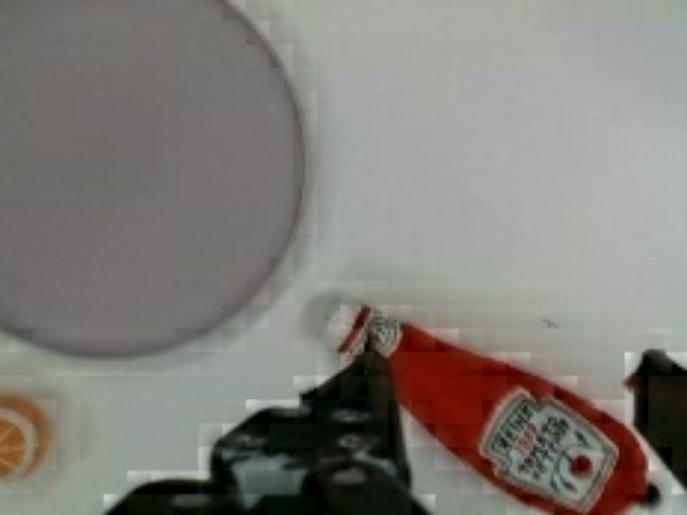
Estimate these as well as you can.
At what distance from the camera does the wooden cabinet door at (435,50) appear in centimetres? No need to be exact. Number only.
not in this picture

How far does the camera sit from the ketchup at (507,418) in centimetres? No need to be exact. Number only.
55

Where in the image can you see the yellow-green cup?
not visible

